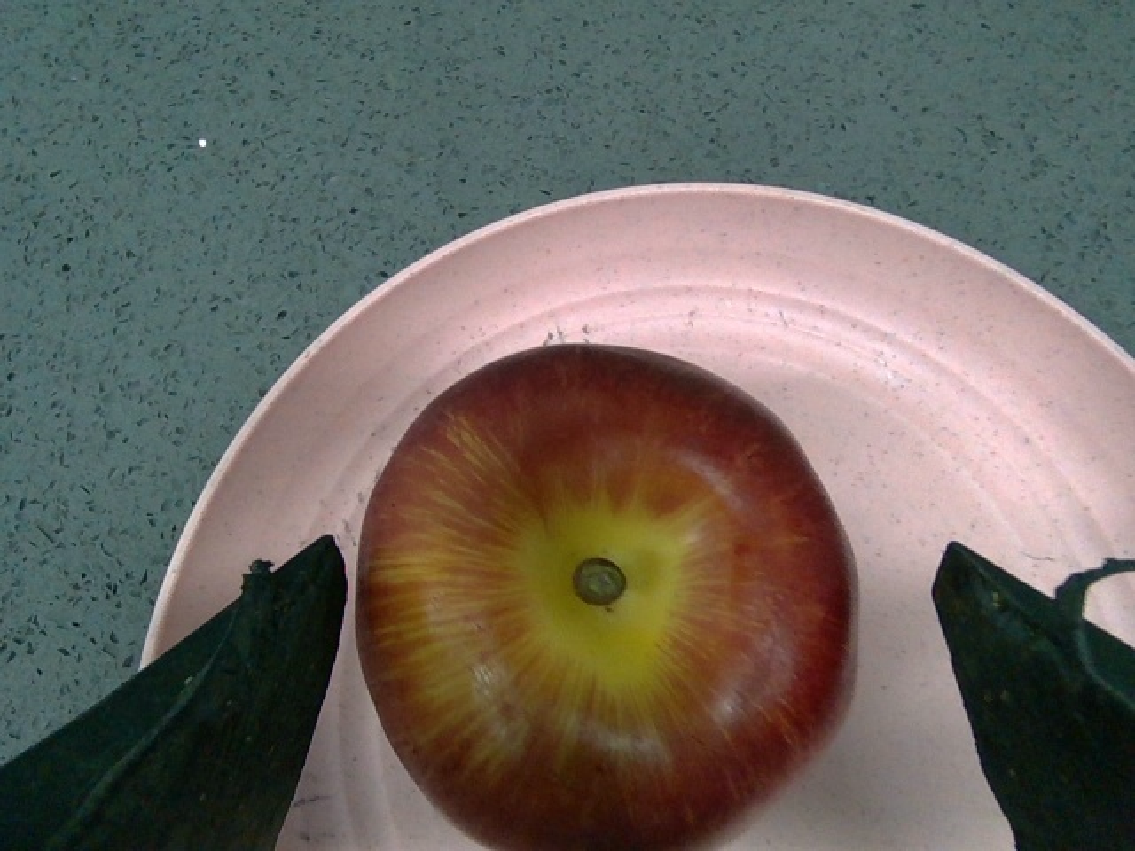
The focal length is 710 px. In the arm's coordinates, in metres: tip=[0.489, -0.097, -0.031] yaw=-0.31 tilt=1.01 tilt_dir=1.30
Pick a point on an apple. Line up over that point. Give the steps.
Apple: at (603, 694)
Going straight down, the gripper lands at: (638, 565)
Gap right in the image ~ -0.006 m
Gap up in the image ~ -0.019 m
Image right, in the arm's axes = (cos(yaw), sin(yaw)) = (cos(-0.31), sin(-0.31)) = (0.952, -0.305)
Image up, in the arm's axes = (-sin(yaw), cos(yaw)) = (0.305, 0.952)
Move = gap right * image right + gap up * image up = -0.006 * (0.952, -0.305) + (-0.019) * (0.305, 0.952) = (-0.012, -0.016) m
Target = tip + move = (0.489, -0.097) + (-0.012, -0.016) = (0.477, -0.113) m
Distance to move = sqrt((-0.012)**2 + (-0.016)**2) = 0.02000 m
Lined up before moving (within 0.02 m)? 0.02000 >= 0.02, so no
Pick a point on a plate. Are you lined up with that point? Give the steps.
Plate: at (852, 339)
Going straight down, the gripper lands at: (638, 565)
Gap right in the image ~ 0.056 m
Gap up in the image ~ 0.069 m
Image right, in the arm's axes = (cos(yaw), sin(yaw)) = (cos(-0.31), sin(-0.31)) = (0.952, -0.305)
Image up, in the arm's axes = (-sin(yaw), cos(yaw)) = (0.305, 0.952)
Move = gap right * image right + gap up * image up = 0.056 * (0.952, -0.305) + 0.069 * (0.305, 0.952) = (0.074, 0.049) m
Target = tip + move = (0.489, -0.097) + (0.074, 0.049) = (0.563, -0.048) m
Distance to move = sqrt(0.074**2 + 0.049**2) = 0.089 m
Lined up (within 0.02 m)? 0.089 >= 0.02, so no
